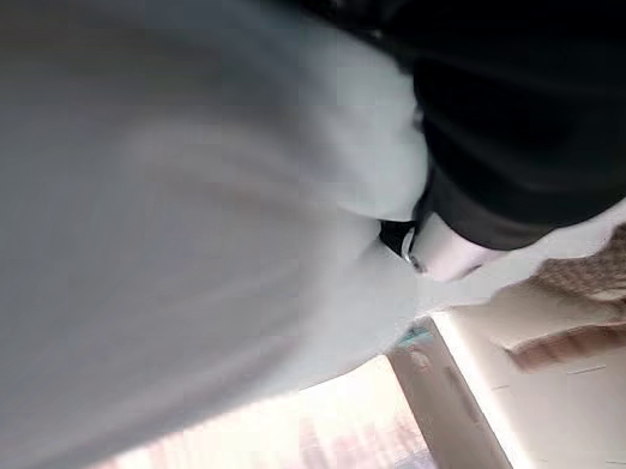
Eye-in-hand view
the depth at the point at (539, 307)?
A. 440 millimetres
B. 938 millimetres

B

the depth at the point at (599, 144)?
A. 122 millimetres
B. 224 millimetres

A

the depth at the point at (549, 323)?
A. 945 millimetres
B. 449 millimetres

A

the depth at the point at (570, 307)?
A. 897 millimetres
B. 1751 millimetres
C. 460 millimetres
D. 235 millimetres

A

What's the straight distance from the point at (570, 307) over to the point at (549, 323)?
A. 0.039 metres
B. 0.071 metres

B

